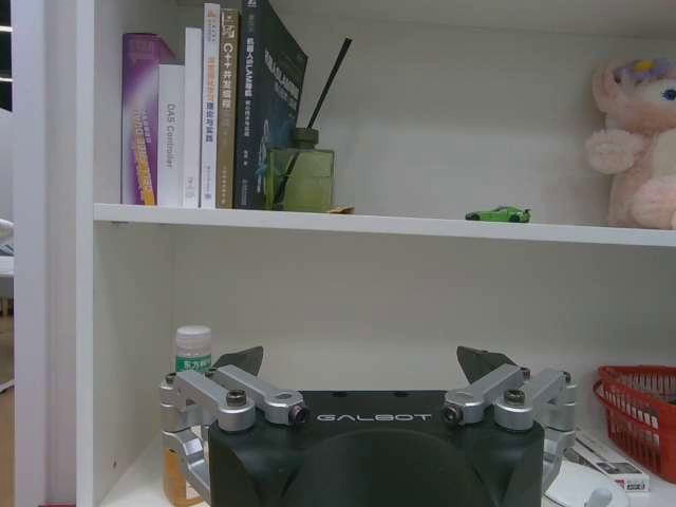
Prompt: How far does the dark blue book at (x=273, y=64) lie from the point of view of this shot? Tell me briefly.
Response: Along the camera's viewing axis, the dark blue book at (x=273, y=64) is 54.0 centimeters out.

